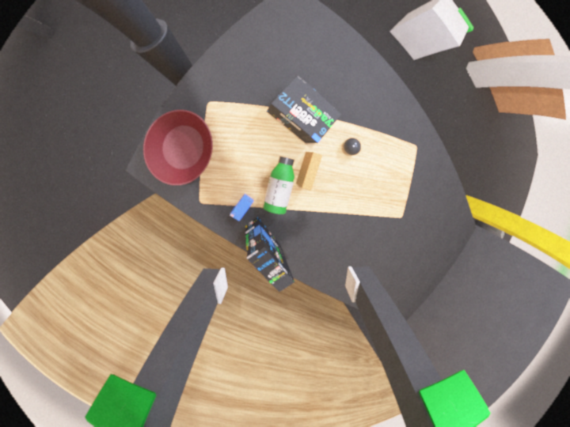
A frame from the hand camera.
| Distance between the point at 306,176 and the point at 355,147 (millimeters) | 122 |
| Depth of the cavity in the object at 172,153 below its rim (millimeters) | 38 |
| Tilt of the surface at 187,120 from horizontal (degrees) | 58 |
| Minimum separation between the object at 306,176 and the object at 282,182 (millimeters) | 12 |
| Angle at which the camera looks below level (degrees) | 68 |
